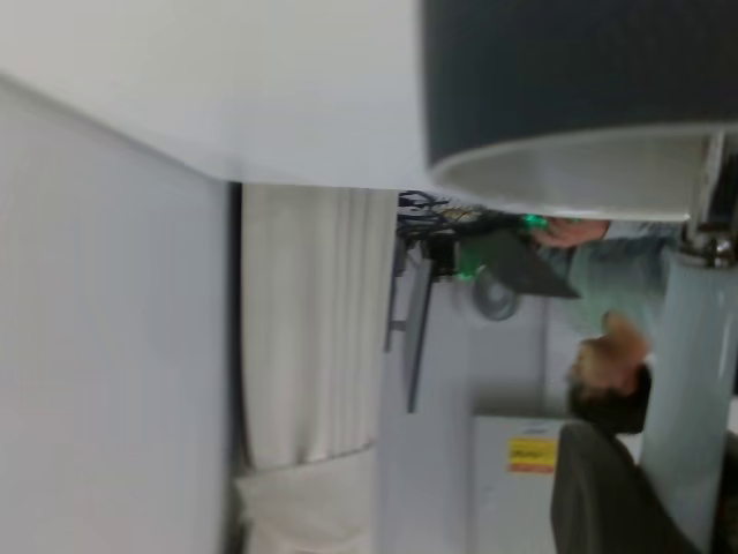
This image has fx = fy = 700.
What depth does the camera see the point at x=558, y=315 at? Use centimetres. 340
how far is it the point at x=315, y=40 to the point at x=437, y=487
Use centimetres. 341
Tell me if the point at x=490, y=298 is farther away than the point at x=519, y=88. Yes
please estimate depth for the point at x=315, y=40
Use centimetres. 30
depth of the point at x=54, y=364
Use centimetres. 48
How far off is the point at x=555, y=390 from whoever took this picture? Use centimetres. 342
